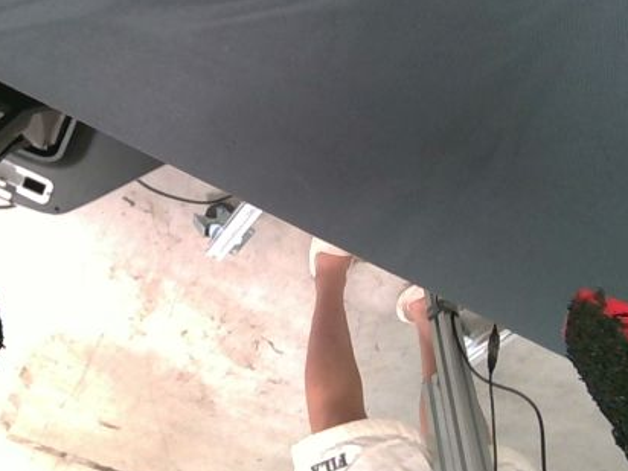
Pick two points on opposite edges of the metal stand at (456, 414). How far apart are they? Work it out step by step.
Physical size: about 8.0 cm
Edges: (430, 420), (480, 410)
Size in the image = sqrt((480 - 430)^2 + (420 - 410)^2) = 51 px
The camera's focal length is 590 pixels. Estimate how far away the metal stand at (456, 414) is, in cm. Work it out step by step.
Depth = focal length * physical size / size in the image = 590 * 8.0 / 51 = 92.5 cm
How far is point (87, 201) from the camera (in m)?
1.064
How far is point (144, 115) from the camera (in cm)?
25.3
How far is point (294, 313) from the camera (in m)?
1.659
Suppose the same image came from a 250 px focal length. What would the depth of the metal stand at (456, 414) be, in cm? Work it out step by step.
Depth = focal length * physical size / size in the image = 250 * 8.0 / 51 = 39.2 cm
